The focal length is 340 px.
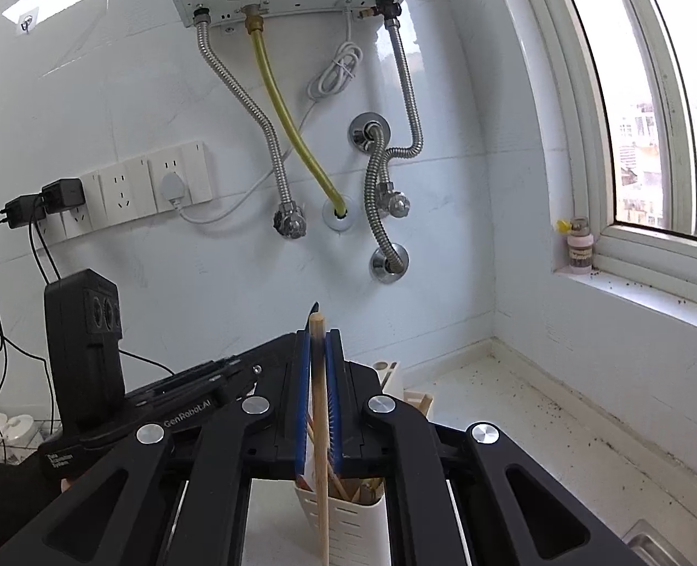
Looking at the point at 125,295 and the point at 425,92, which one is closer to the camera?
the point at 125,295

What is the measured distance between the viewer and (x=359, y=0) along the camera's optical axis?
37.0 centimetres

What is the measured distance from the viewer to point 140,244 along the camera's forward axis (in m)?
0.429

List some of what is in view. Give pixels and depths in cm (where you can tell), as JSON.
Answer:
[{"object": "wooden chopstick", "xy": [322, 486]}, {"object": "bench", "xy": [525, 438], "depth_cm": 42.0}]

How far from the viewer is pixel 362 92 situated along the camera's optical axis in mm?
453

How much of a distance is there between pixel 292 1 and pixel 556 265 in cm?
55.2

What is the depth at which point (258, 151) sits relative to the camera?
43.9cm

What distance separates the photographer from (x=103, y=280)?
0.167 metres

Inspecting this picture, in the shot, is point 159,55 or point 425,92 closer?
point 159,55

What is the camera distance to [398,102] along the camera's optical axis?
471 millimetres

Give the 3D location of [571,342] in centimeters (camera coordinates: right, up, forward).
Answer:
(34.9, -9.7, 43.6)

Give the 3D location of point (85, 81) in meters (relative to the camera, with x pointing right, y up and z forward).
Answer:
(-0.399, 0.306, 0.328)

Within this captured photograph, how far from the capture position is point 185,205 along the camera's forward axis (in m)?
0.425

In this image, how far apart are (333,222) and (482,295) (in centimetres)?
32.5

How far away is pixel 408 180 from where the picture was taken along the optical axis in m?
0.512

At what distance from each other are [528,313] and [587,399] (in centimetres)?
19.0

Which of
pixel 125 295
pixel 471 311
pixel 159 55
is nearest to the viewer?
pixel 159 55

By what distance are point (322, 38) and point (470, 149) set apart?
12.08 inches
